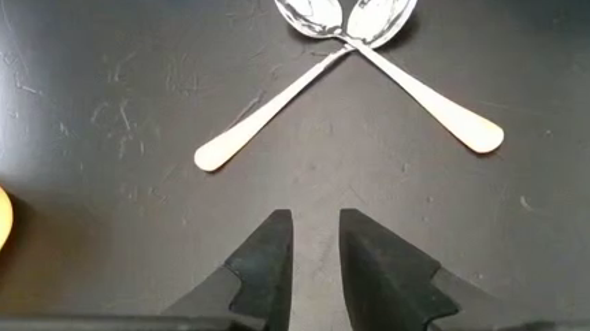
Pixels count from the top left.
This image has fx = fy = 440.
In this image, which is closer: the spot at pixel (453, 93) or the spot at pixel (222, 82)?
spot at pixel (453, 93)
In this image, which is closer: the spot at pixel (32, 201) or the spot at pixel (8, 33)?
spot at pixel (32, 201)
how far away is the spot at pixel (311, 69) from the camera in this shot
Use centimetres. Number only.
26.9
Depth estimate for the spot at pixel (184, 82), please. Use centimetres. Number only.
29.0
Judging from the image, how far is the spot at pixel (184, 82) from the spot at pixel (54, 126), in centimetres? Number only.
10.2
